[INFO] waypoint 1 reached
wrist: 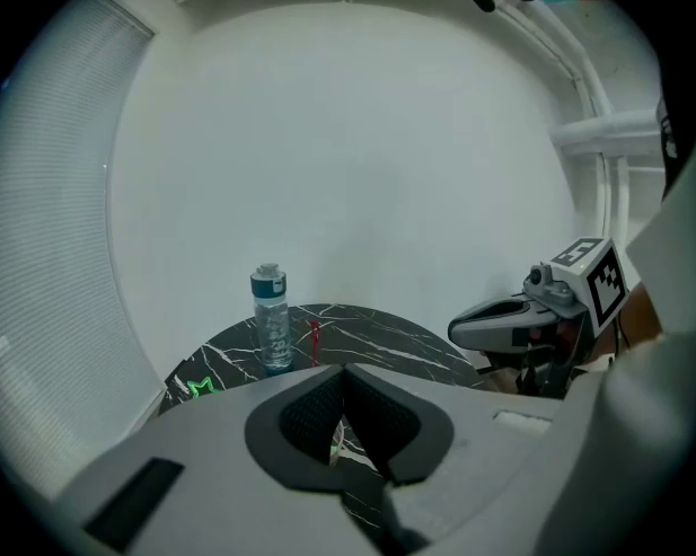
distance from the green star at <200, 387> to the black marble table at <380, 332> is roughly 54.2 centimetres
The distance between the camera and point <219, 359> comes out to 36.3 centimetres.
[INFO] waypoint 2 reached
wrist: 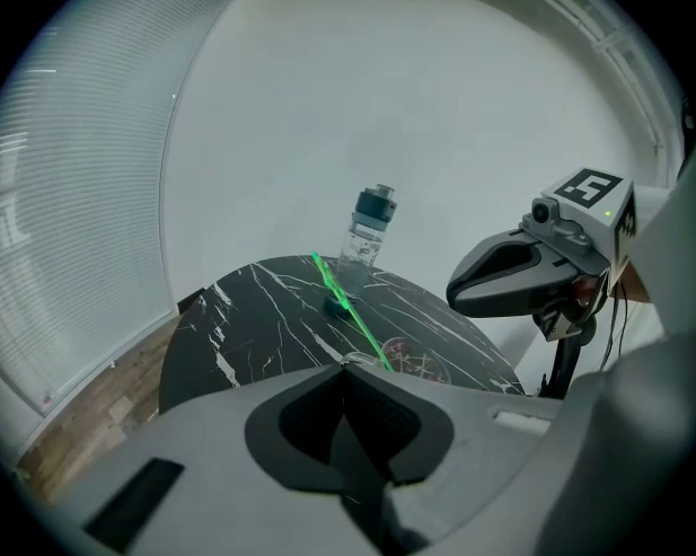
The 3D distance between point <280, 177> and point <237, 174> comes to 24.6 centimetres.
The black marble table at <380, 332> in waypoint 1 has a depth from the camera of 57.0 centimetres.
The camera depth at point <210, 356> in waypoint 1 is 36.2 centimetres.
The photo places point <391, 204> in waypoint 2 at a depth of 27.1 centimetres.
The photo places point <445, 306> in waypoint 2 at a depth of 59.1 centimetres.
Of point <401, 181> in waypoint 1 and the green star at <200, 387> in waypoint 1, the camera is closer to the green star at <200, 387> in waypoint 1.
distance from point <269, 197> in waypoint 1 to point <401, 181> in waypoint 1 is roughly 59.6 centimetres
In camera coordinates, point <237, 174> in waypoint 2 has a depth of 67.5 centimetres.
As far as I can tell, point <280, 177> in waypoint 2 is 67.9 centimetres from the camera.
